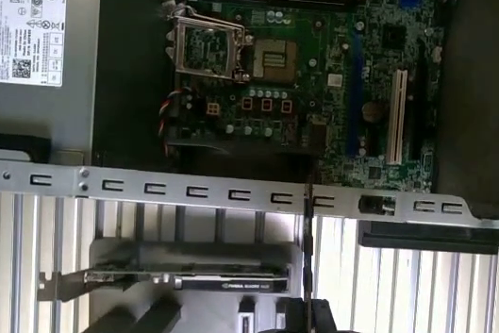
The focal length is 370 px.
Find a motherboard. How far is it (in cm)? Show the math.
Location: (322, 69)
Edges: (170, 55), (441, 80)
Size in the image = √((441 - 170)² + (80 - 55)²) = 272 px
Physical size ≈ 24.9 cm
Depth = focal length · physical size / size in the image = 370 · 24.9 / 272 = 33.9 cm
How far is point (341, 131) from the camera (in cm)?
35.3
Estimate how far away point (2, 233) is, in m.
0.357
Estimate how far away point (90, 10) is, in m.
0.206
